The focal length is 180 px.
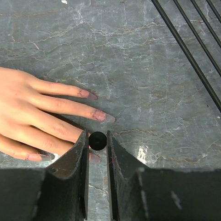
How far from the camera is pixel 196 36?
18.1 centimetres

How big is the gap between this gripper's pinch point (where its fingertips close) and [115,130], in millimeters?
52

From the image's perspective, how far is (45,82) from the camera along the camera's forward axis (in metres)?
0.19

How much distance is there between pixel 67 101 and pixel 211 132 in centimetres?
15.3

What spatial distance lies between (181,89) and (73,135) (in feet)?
0.41

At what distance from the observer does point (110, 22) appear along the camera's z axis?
0.701 feet

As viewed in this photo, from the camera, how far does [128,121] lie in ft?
0.65

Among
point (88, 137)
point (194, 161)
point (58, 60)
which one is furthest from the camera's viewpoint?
point (58, 60)

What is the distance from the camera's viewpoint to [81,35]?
0.21m

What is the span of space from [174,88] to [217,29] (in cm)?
8.2

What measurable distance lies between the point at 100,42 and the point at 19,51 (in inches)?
3.95

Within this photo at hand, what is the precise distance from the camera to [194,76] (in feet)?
0.66

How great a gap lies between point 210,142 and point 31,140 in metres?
0.18

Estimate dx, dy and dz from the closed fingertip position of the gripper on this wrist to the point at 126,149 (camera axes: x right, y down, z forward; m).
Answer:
(0.026, 0.021, 0.046)

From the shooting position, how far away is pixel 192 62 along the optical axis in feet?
0.58

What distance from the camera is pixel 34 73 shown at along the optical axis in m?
0.21

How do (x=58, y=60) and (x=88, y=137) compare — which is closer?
(x=88, y=137)

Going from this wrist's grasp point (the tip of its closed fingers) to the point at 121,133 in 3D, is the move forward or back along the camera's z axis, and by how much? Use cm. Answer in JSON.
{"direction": "forward", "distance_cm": 4.8}

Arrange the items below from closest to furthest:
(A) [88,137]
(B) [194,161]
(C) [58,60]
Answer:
(A) [88,137] → (B) [194,161] → (C) [58,60]

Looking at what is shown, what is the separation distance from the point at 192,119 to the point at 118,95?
0.08 meters

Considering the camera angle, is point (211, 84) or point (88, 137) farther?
point (211, 84)

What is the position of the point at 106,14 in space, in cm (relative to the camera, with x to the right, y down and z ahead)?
(-0.4, -11.5, 21.5)

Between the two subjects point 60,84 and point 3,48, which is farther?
point 3,48

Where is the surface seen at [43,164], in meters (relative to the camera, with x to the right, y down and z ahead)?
(-0.075, 0.061, 0.198)

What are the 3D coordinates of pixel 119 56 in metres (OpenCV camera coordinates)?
(0.010, -0.062, 0.208)

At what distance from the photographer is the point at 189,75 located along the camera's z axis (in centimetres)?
20.1

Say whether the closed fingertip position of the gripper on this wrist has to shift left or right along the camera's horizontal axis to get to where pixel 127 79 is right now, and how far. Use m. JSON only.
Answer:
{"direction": "right", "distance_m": 0.028}
